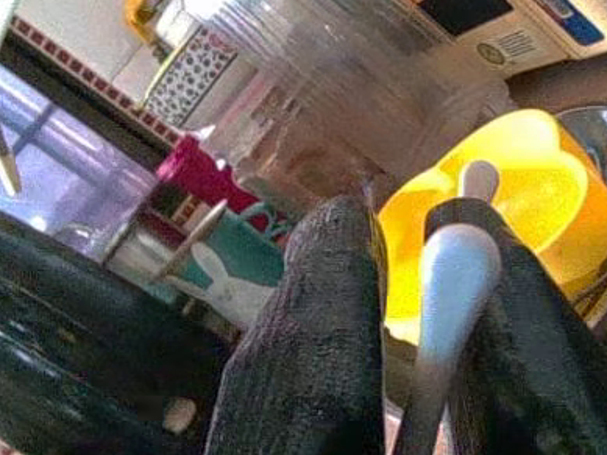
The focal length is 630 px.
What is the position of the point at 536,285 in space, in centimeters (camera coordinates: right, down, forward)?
(2.6, 0.7, 6.9)

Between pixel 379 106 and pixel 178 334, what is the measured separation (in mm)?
248

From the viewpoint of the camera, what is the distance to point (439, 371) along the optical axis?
6.5 cm

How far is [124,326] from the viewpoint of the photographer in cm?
47.9

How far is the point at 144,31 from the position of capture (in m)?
0.830

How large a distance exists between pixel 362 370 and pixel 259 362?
10 mm

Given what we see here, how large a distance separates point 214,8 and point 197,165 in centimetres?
36.7

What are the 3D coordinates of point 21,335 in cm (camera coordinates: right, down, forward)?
(-17.9, 6.8, 42.2)

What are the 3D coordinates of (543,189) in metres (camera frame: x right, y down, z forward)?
(0.097, -0.016, 0.245)

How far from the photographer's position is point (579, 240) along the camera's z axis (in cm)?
18.7

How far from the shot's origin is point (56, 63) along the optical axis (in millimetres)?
878

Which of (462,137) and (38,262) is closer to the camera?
(462,137)

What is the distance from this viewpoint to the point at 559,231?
186mm

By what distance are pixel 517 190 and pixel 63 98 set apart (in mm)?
785

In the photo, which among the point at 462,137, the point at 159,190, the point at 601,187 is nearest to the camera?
the point at 601,187

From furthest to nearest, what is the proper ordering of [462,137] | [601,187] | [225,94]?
1. [225,94]
2. [462,137]
3. [601,187]

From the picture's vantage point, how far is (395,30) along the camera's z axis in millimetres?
368

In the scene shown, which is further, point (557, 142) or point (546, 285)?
point (557, 142)

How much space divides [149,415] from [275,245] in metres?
0.166

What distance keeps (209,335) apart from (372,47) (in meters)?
0.287

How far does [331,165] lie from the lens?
0.434 meters

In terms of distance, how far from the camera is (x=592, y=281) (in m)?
0.194
